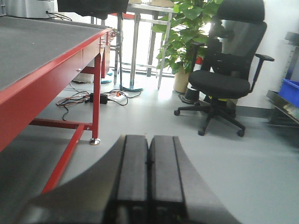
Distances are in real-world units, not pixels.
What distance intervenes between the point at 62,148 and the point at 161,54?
1.666 m

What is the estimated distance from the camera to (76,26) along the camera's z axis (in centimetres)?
156.9

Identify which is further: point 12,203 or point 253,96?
point 253,96

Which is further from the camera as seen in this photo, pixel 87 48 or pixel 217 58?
pixel 217 58

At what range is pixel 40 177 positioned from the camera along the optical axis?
1.295m

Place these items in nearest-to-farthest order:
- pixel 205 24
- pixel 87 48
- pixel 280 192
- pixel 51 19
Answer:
1. pixel 87 48
2. pixel 280 192
3. pixel 51 19
4. pixel 205 24

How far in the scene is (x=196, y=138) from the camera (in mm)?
1883

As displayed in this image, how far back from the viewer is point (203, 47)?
2407 mm

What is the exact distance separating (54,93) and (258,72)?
1.732 meters

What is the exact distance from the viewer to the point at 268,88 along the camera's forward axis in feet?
7.530

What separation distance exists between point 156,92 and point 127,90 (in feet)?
1.174

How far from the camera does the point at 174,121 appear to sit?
212.9 cm

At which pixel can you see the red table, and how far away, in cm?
[56, 61], 76.1 cm

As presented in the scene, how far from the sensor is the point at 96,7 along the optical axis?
164.7 cm

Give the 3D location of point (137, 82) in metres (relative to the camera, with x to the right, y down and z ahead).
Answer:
(-0.092, -0.243, 3.087)

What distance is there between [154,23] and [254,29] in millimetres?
1119

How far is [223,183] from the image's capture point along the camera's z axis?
1.422 metres

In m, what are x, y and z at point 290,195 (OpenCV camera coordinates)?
(0.880, 0.579, 1.384)
